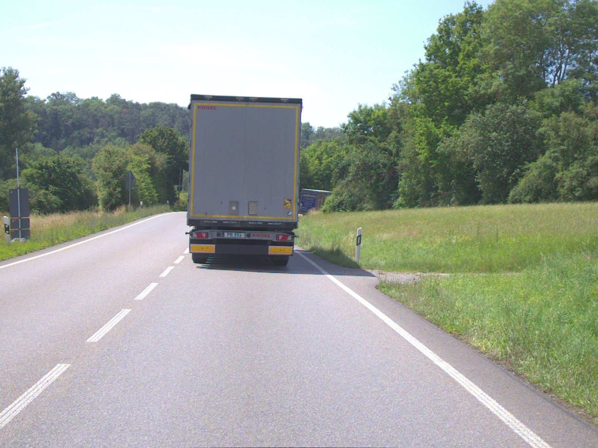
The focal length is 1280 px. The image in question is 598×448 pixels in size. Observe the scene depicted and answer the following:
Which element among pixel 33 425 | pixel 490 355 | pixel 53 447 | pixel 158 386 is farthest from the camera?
pixel 490 355

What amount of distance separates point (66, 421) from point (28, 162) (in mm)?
31583

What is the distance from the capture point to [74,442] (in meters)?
8.22

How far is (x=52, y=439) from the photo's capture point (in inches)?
325

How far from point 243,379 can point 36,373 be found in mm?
1822

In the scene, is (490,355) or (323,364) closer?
(323,364)

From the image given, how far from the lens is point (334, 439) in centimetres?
847

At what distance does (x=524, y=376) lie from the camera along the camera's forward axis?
12.1 meters

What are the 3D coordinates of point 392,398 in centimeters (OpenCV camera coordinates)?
(76, 140, 1040)

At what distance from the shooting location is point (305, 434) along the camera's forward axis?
8.59 metres

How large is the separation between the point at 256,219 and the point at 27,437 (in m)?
20.3

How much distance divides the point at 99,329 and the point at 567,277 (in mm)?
10666

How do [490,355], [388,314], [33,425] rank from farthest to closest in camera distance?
[388,314]
[490,355]
[33,425]

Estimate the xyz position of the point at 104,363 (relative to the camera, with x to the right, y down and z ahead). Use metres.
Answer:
(-1.85, 1.31, 12.15)

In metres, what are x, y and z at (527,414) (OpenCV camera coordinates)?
(1.72, 1.42, 9.63)

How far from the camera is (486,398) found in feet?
34.0

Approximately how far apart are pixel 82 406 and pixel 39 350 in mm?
3649

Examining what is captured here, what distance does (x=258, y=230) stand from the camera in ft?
105

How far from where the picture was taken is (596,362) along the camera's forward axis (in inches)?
492

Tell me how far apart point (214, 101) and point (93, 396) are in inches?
741

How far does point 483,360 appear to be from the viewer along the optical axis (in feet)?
42.8

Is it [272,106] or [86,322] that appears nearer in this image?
[86,322]
